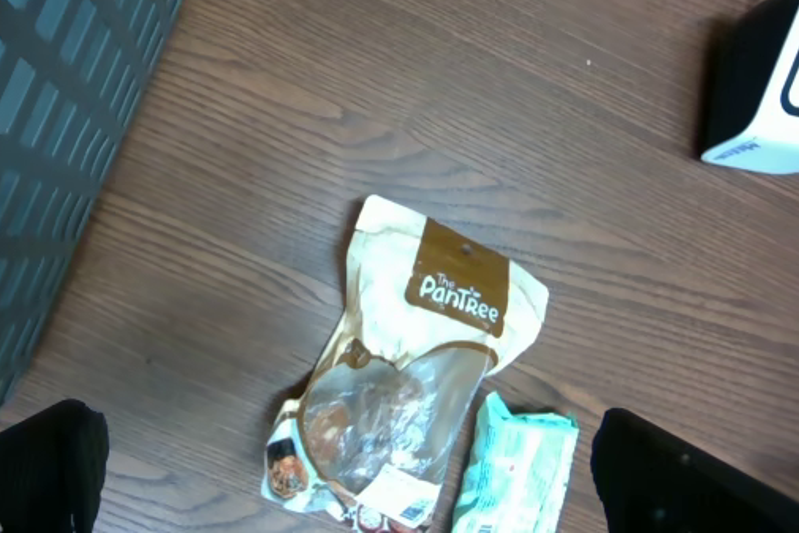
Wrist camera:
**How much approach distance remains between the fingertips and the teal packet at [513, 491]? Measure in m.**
0.177 meters

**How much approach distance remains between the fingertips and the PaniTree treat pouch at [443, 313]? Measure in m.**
0.209 meters

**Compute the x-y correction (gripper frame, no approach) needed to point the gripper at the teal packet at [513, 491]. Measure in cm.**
11.7 centimeters to the right, 23.7 centimeters down

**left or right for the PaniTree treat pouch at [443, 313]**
right

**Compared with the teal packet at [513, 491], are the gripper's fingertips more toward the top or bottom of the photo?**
top

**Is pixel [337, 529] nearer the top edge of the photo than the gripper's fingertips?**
no

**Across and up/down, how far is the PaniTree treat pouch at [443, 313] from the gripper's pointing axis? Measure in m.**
0.063 meters to the right, 0.111 meters down

